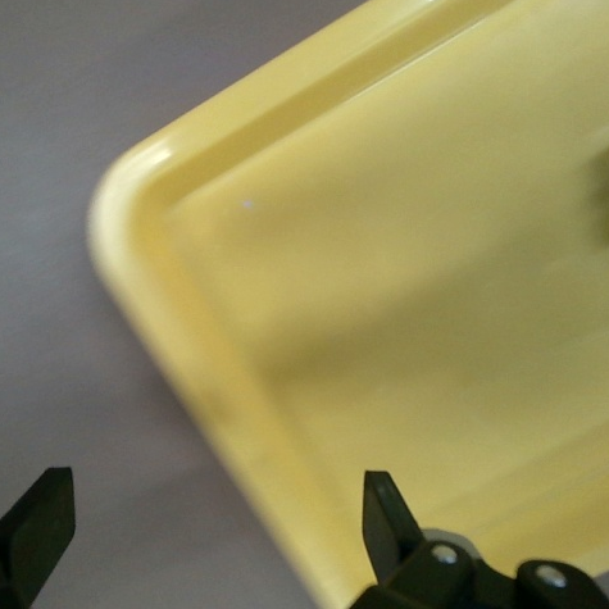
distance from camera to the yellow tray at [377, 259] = 223 mm
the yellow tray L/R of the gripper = Right
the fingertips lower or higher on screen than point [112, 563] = Higher
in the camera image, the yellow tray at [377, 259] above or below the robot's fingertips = Above
